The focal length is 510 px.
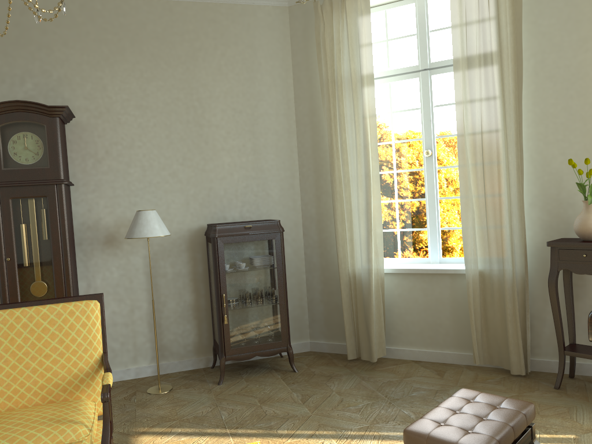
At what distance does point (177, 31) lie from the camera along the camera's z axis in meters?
4.82

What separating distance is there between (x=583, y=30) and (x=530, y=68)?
0.44 m

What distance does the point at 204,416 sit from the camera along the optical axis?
3.79 meters

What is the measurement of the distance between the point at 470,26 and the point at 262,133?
209 centimetres

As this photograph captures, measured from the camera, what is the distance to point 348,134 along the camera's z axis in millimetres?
4770

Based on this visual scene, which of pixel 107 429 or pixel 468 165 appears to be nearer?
pixel 107 429

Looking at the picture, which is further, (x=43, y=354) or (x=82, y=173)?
(x=82, y=173)

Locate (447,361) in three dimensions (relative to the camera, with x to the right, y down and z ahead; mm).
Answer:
(1361, 1257, 4615)

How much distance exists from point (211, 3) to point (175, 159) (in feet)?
5.06

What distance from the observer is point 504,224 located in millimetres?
4133

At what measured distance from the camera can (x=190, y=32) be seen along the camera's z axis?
486cm

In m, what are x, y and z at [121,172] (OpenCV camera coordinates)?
(-1.60, -0.45, 4.70)

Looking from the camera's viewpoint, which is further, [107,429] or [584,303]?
[584,303]

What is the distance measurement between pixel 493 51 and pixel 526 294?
1.98 meters

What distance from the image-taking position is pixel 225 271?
4.45 meters

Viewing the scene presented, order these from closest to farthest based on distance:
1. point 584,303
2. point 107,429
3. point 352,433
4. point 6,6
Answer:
1. point 107,429
2. point 352,433
3. point 584,303
4. point 6,6

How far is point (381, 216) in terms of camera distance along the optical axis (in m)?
4.65

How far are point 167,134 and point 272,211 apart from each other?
124 cm

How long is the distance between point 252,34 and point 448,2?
6.12ft

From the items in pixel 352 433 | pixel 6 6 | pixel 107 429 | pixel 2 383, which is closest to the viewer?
pixel 107 429

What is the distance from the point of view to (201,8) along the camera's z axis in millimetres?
4880

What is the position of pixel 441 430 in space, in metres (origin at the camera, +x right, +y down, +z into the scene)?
(0.60, 0.86, 2.12)

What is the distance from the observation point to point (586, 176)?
149 inches
